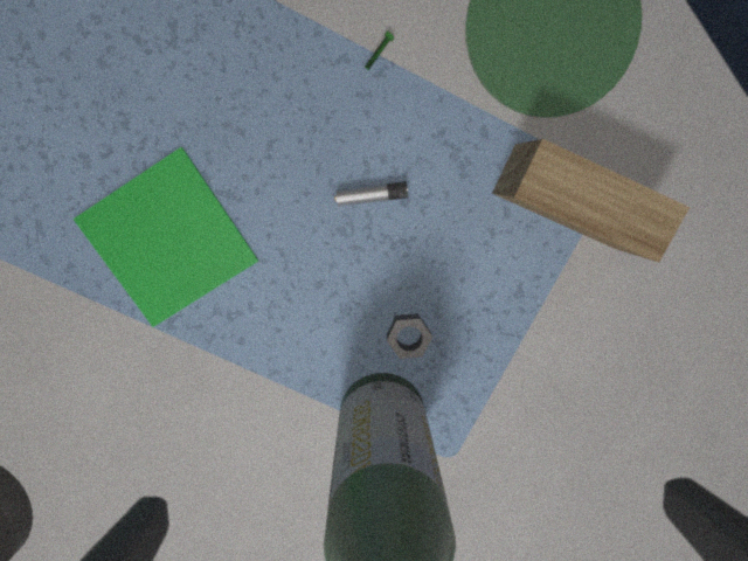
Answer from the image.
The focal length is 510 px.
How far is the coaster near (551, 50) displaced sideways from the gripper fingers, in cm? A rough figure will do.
right: 10 cm
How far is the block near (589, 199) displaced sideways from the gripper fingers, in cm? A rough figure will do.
right: 11 cm
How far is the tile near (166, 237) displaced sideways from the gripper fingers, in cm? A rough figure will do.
left: 14 cm
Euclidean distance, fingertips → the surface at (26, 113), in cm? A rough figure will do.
33 cm
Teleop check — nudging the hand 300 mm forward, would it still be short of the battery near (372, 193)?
no
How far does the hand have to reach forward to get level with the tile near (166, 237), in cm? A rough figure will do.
22 cm
